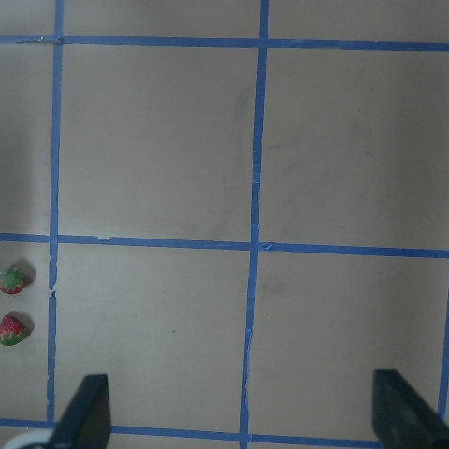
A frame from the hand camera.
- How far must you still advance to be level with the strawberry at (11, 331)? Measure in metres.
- 0.345 m more.
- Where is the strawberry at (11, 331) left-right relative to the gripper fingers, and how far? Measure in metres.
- That's 0.246 m to the left.
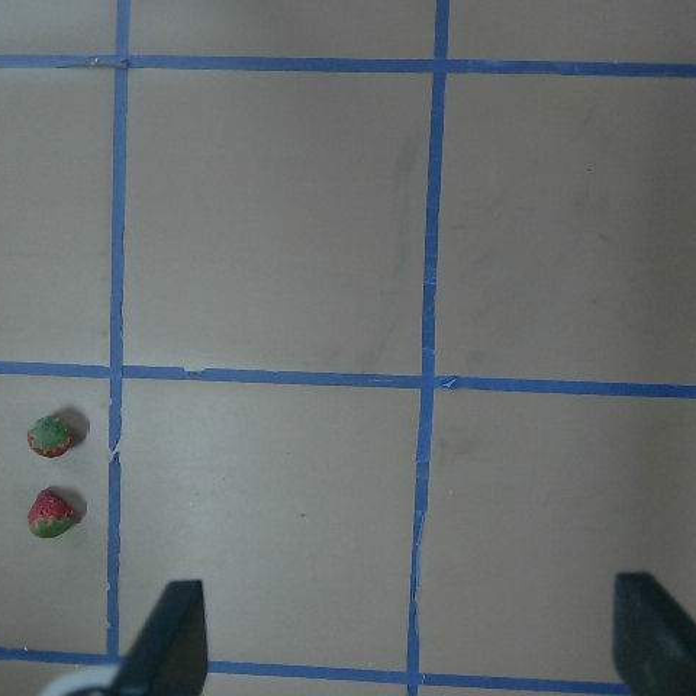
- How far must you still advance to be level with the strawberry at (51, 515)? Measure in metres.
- 0.344 m more.
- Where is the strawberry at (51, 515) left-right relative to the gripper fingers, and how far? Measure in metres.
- That's 0.248 m to the left.
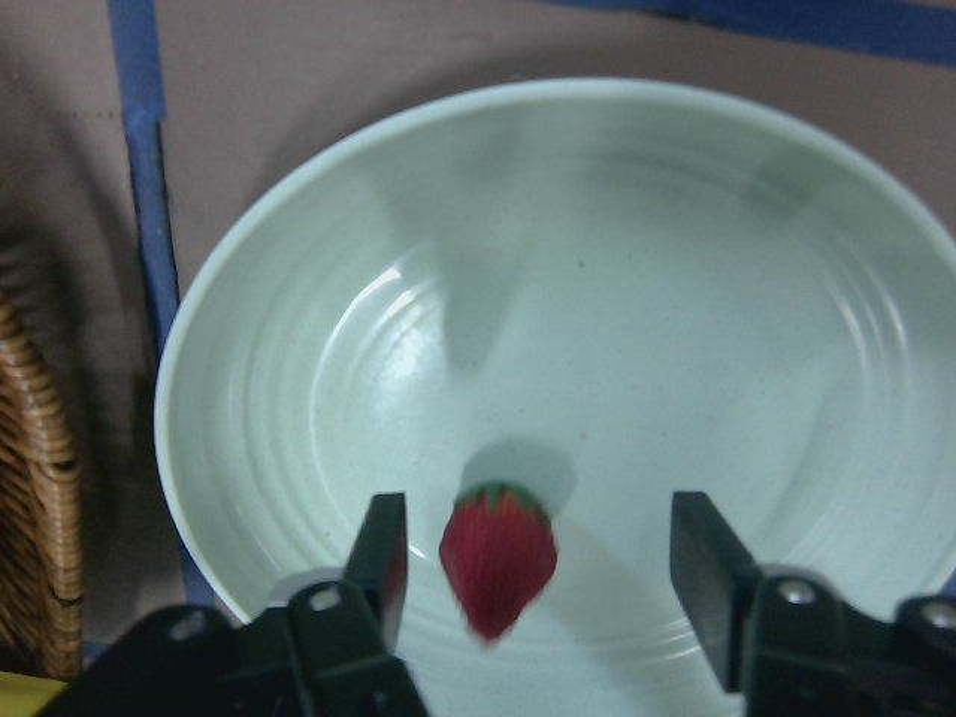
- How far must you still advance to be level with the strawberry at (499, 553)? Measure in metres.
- 0.023 m more.
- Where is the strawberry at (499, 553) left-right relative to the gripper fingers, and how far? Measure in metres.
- That's 0.009 m to the left.
